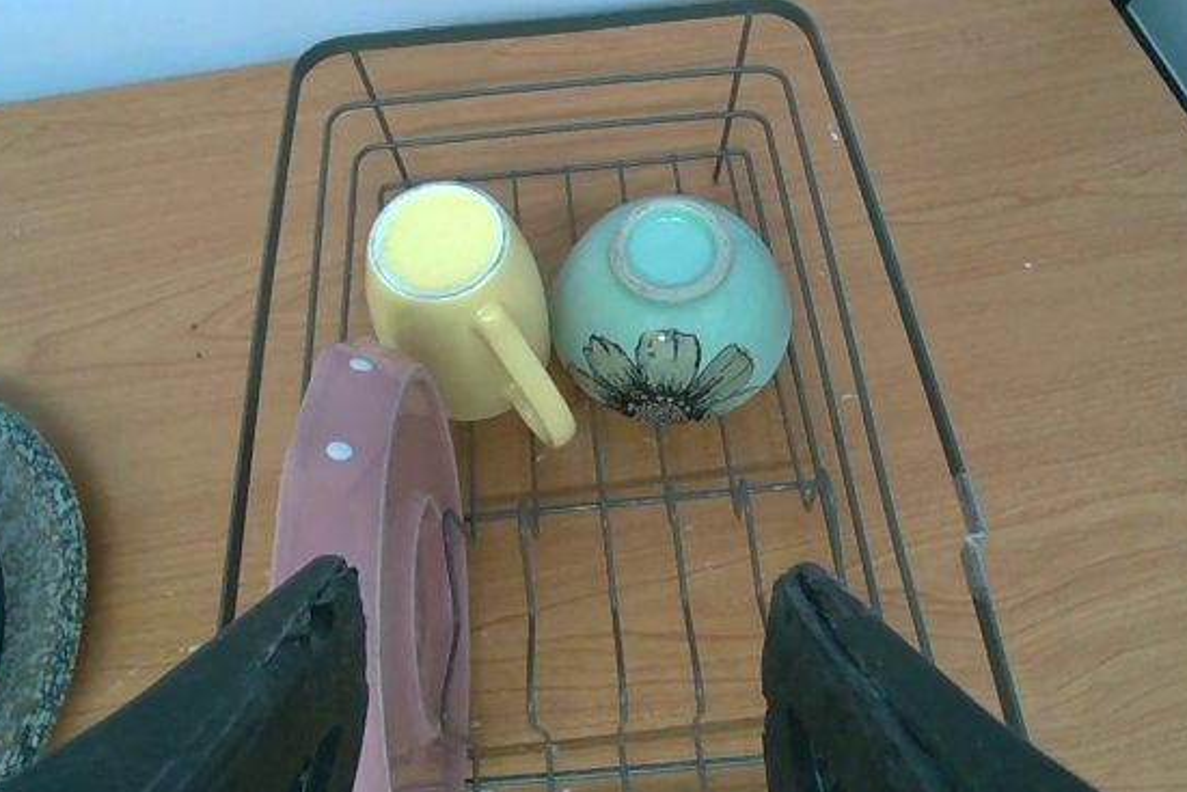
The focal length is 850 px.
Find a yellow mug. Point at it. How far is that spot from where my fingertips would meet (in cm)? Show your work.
Where the fingertips would meet: at (568, 592), depth ≈ 9.6 cm
Yellow mug: at (454, 285), depth ≈ 33.2 cm
Forward = object depth - fingertip depth = 33.2 - 9.6 = 23.6 cm
Right of the fingertips ≈ -4.1 cm
Down from the fingertips ≈ -4.0 cm
Straight-line distance = sqrt(forward^2 + right^2 + down^2) = sqrt(23.6^2 + (-4.1)^2 + (-4.0)^2) = 24.3 cm
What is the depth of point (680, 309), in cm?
37.0
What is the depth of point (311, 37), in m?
0.565
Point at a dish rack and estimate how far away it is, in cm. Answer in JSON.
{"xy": [631, 547], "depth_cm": 39.6}
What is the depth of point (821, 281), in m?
0.461
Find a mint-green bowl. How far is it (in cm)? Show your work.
Position in the image: (670, 296)
Edges: (671, 197), (671, 421)
Size in pixels = 421 - 197 = 224 px
True size ≈ 10.3 cm
Depth = focal length * true size / size in pixels = 850 * 10.3 / 224 = 39.1 cm
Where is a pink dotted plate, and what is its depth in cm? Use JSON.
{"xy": [372, 490], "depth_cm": 22.8}
